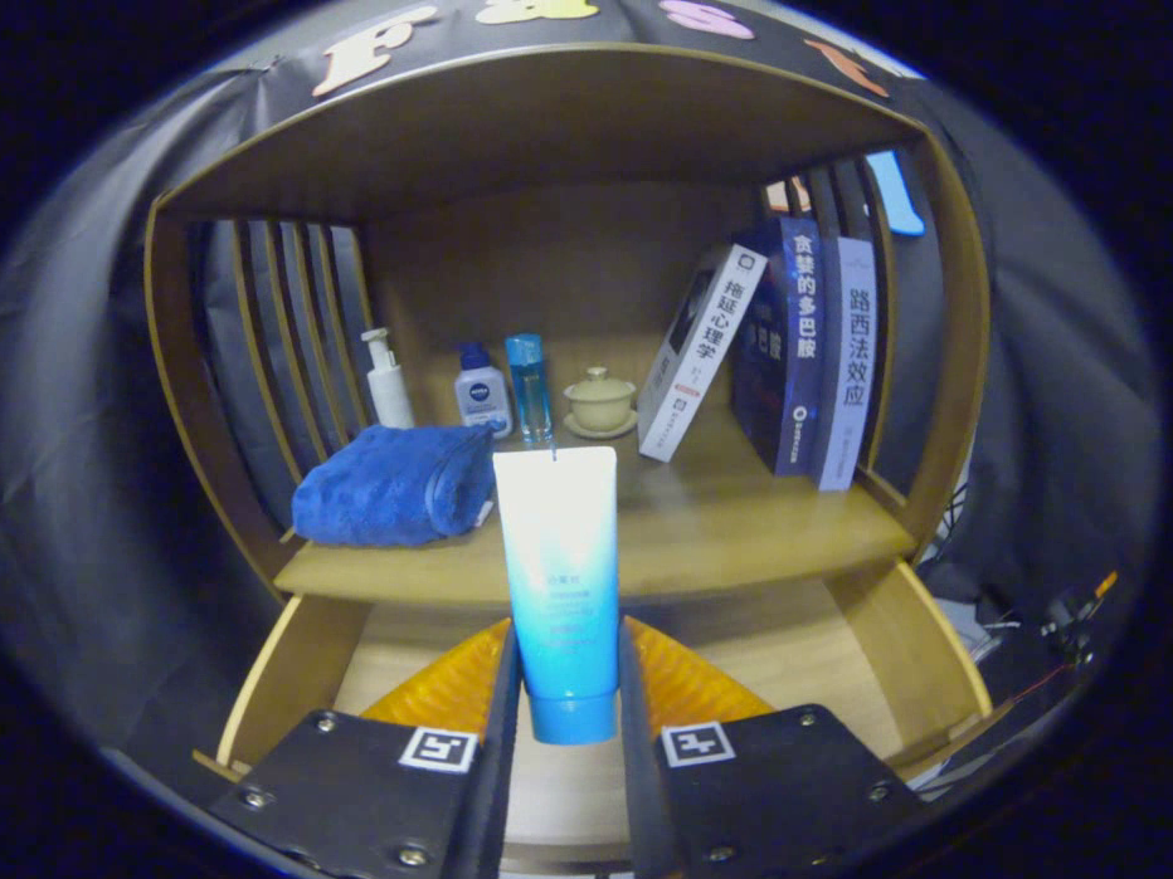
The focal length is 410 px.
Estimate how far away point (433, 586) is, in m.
0.28
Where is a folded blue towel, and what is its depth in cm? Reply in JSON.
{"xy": [394, 501], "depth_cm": 29.9}
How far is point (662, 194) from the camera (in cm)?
38.5
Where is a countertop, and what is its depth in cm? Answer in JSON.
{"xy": [712, 528], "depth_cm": 30.4}
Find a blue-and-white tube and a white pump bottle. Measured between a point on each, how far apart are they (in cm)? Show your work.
Blue-and-white tube: pixel (560, 590), depth: about 12.2 cm
White pump bottle: pixel (387, 381), depth: about 44.4 cm
Difference in the image plane: about 26.7 cm
Depth difference = 44.4 - 12.2 = 32.2 cm
Distance = sqrt(difference in the image plane^2 + depth difference^2) = sqrt(26.7^2 + 32.2^2) = 41.8 cm
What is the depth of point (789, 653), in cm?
28.7
